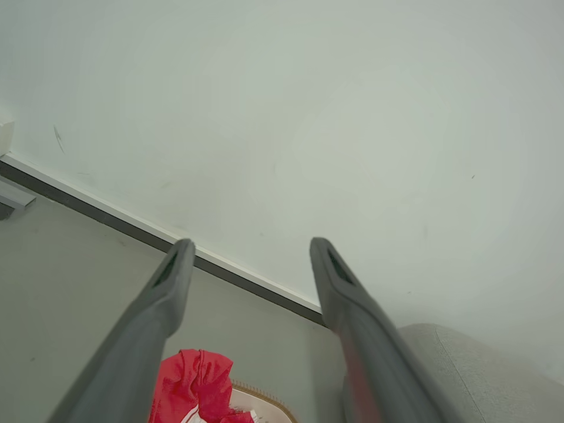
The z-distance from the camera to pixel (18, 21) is 49.1 centimetres.
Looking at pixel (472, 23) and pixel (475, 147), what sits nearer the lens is pixel (472, 23).
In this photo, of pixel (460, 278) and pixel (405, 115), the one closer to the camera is pixel (405, 115).
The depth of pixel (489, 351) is 63.0 centimetres.
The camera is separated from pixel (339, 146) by 66.1 centimetres.
